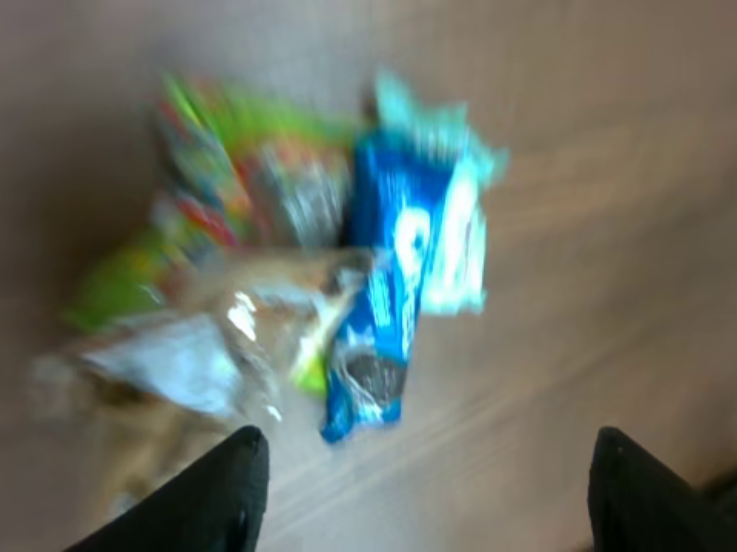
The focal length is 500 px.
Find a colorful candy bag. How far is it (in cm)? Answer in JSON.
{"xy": [436, 128], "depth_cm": 26.4}
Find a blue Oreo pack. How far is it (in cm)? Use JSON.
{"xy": [401, 177], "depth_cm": 25.3}
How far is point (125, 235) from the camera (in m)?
0.258
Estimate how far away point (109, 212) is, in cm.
25.3
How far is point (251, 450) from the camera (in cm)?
8.5
